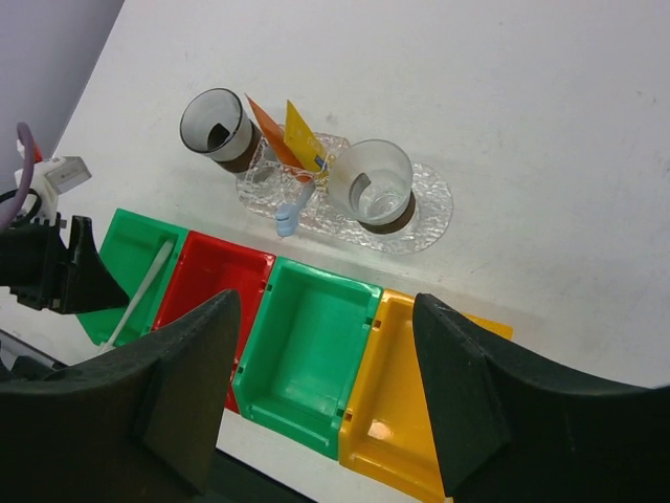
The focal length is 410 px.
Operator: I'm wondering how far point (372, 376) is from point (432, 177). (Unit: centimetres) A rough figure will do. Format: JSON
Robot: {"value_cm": 24}
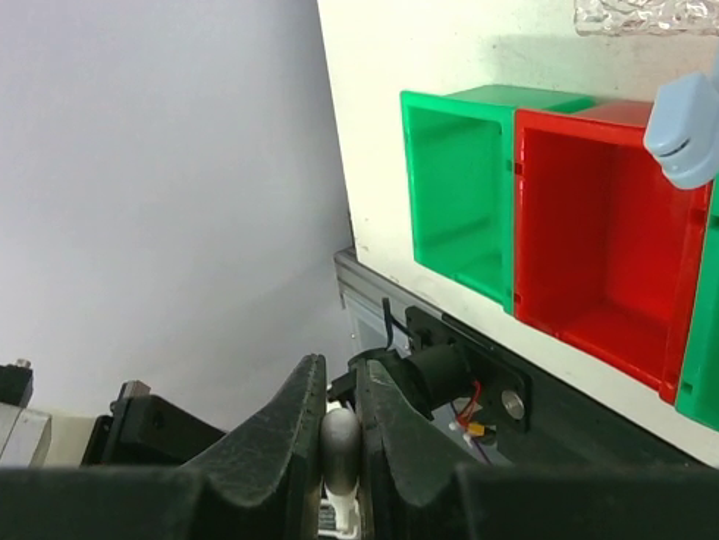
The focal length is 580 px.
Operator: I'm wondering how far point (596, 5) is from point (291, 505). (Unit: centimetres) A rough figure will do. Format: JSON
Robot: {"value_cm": 28}
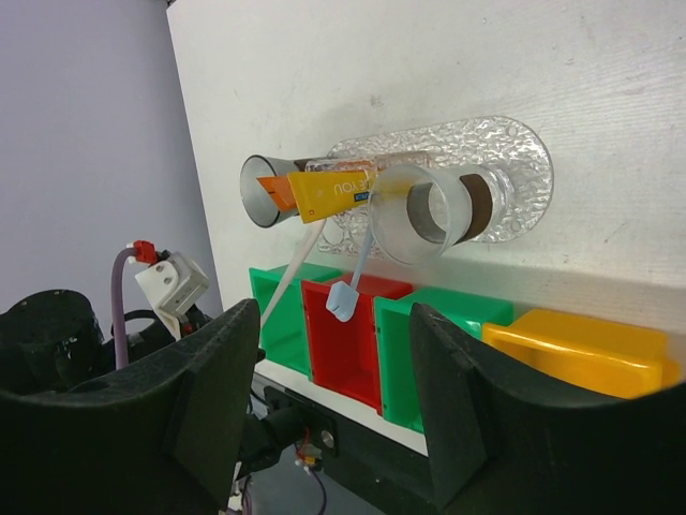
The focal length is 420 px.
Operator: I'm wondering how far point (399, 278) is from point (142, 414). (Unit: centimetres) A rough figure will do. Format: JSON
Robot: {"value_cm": 45}
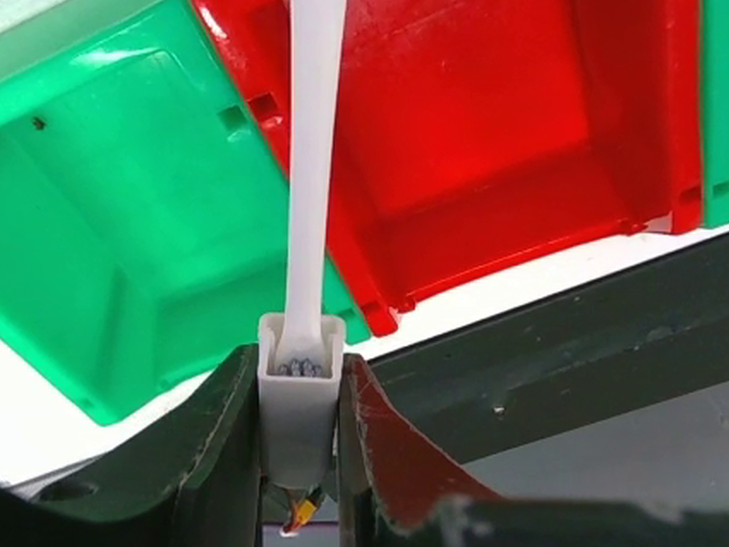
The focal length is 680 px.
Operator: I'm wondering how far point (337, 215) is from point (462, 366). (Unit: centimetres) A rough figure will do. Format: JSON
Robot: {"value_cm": 21}
